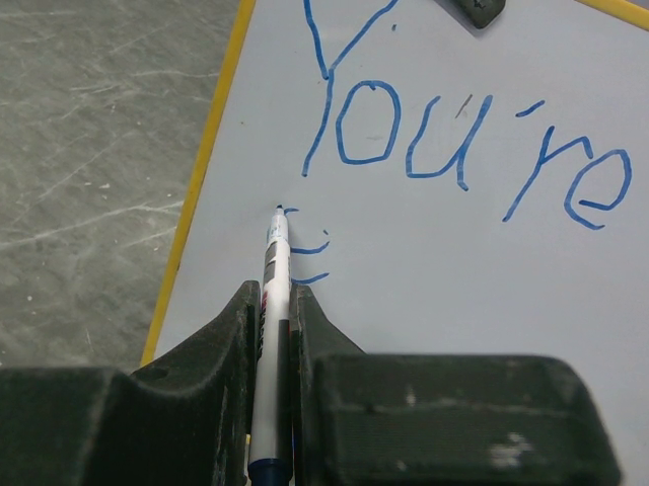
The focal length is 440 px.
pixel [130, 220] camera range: 13.0 in
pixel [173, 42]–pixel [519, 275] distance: 15.5 in
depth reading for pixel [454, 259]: 8.7 in
